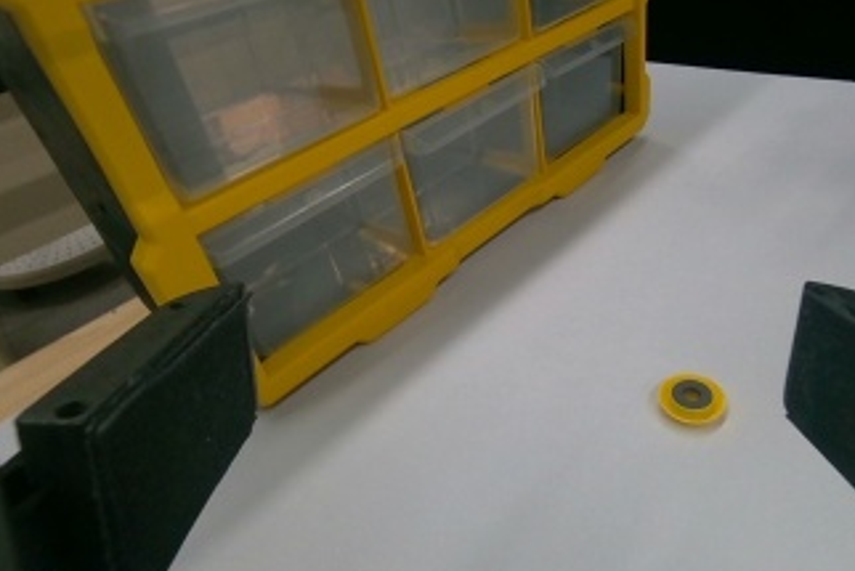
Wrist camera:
- the yellow disc width estimate: 2.9 centimeters
- the yellow disc at (x=694, y=397) to the yellow drawer organizer at (x=333, y=104) dist: 22.1 centimeters
